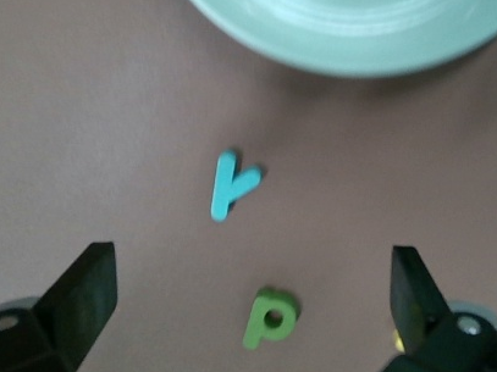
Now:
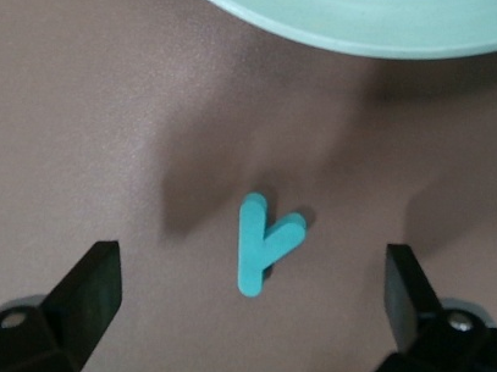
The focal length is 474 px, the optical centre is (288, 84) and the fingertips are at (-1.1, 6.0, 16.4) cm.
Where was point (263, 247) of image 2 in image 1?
[230, 187]
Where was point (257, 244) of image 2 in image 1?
[226, 185]
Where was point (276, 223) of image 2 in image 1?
[241, 172]
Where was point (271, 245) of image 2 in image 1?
[236, 187]
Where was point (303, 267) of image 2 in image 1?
[257, 203]
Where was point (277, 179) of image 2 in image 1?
[244, 142]
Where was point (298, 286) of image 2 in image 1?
[253, 216]
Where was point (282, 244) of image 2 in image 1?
[244, 186]
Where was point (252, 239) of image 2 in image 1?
[223, 181]
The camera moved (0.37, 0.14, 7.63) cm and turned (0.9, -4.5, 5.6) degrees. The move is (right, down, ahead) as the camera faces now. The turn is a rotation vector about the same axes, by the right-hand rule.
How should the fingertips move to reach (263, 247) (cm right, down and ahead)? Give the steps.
Same point in image 1: (230, 187)
Lens distortion: small
Without the rotation = (230, 187) rotated by (-0.9, 4.5, -5.6) degrees = (278, 198)
Parallax in y = 198 − 247 = -49 px
Pixels from centre = 198 − 84 = 114 px
Depth = (focal length × move down − pixels from centre × move ahead) / parallax = (474 × 0.14 − 114 × 7.63) / (-49) = (66.36 − 869.82) / (-49) = -803.46 / (-49) = 16.4 cm
Right of the camera = (x − centre x) × depth / focal length = (263 − 288) × 16.4 / 474 = -0.9 cm
Down from the camera = (y − centre y) × depth / focal length = (247 − 84) × 16.4 / 474 = 5.6 cm
Offset = (right, down, depth) − fingertips = (-0.9, 5.6, 16.4) − (-1.1, 6.0, 16.4) = (0.2, -0.4, 0.0) cm
Between the fingers? yes
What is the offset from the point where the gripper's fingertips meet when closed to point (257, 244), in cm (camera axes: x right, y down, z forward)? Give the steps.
Same point in image 1: (226, 185)
Lens distortion: small
Without the rotation = (226, 185) rotated by (-0.9, 4.5, -5.6) degrees = (274, 196)
Parallax in y = 196 − 244 = -48 px
Pixels from centre = 196 − 84 = 112 px
Depth = (focal length × move down − pixels from centre × move ahead) / parallax = (474 × 0.14 − 112 × 7.63) / (-48) = (66.36 − 854.56) / (-48) = -788.2 / (-48) = 16.4 cm
Right of the camera = (x − centre x) × depth / focal length = (257 − 288) × 16.4 / 474 = -1.1 cm
Down from the camera = (y − centre y) × depth / focal length = (244 − 84) × 16.4 / 474 = 5.5 cm
Offset = (right, down, depth) − fingertips = (-1.1, 5.5, 16.4) − (-1.1, 6.0, 16.4) = (0.0, -0.5, 0.0) cm
Between the fingers? yes
